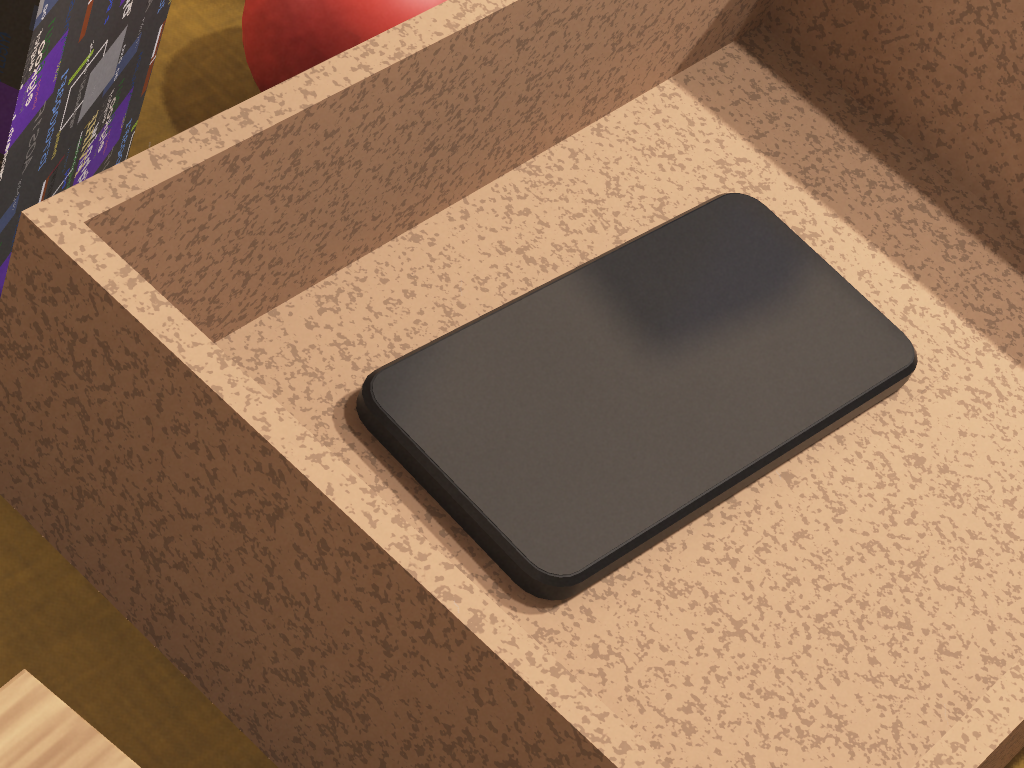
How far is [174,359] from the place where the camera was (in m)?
0.466

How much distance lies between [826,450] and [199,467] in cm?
19.1

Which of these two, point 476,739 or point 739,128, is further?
point 739,128

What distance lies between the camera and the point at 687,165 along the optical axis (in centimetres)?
66.5

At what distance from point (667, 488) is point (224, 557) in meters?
0.128

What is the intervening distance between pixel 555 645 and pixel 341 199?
113mm

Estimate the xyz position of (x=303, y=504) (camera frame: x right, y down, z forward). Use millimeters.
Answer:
(-38, 22, 460)

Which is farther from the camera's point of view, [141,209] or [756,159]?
[756,159]

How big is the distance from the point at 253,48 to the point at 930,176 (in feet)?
0.660

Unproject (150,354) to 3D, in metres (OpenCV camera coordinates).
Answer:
(-0.068, -0.006, 0.470)

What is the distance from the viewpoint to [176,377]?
0.468 m

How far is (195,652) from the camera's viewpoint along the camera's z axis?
50.4 centimetres

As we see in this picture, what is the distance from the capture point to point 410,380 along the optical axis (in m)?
0.570

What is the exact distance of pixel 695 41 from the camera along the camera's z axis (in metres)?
0.683

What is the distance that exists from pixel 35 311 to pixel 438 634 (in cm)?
10.7

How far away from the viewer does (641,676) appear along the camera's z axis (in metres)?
0.544

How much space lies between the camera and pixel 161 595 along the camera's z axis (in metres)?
0.503

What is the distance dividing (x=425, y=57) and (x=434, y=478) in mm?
93

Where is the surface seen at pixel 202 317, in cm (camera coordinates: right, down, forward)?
(-6.9, -1.5, 55.5)

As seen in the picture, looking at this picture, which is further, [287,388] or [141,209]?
[287,388]

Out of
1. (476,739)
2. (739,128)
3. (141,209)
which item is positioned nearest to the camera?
(476,739)

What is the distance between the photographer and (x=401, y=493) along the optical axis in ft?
1.829

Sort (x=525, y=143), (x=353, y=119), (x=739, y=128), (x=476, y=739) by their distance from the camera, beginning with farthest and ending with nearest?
(x=739, y=128), (x=525, y=143), (x=353, y=119), (x=476, y=739)
